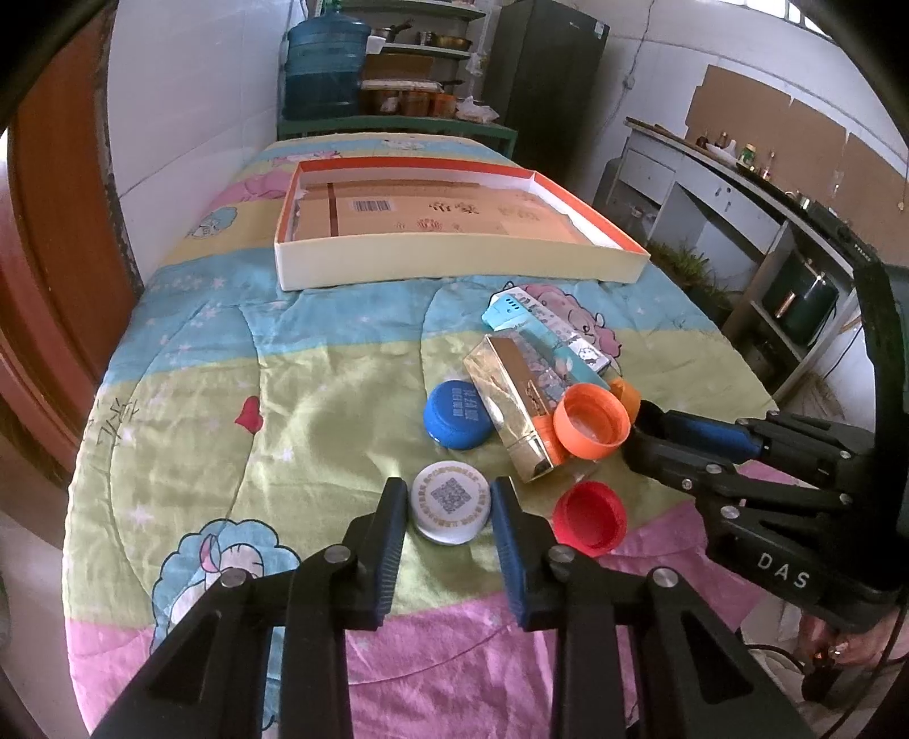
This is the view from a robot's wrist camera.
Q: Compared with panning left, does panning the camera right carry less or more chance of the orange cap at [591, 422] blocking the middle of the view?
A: More
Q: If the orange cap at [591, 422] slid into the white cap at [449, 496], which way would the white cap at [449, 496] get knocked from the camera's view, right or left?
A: Left
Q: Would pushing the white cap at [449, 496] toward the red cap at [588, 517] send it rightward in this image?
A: Yes
